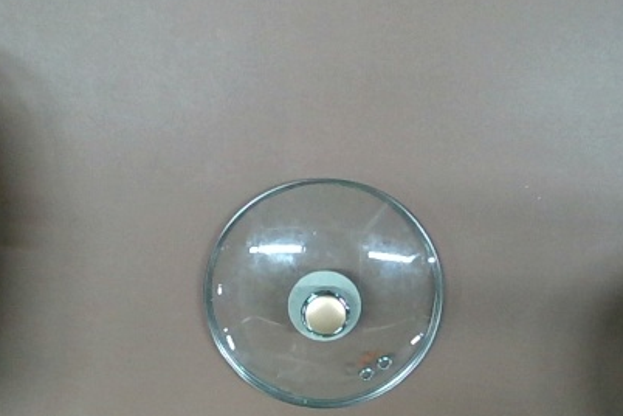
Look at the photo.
the lid near (324, 286) width across (cm): 24.3
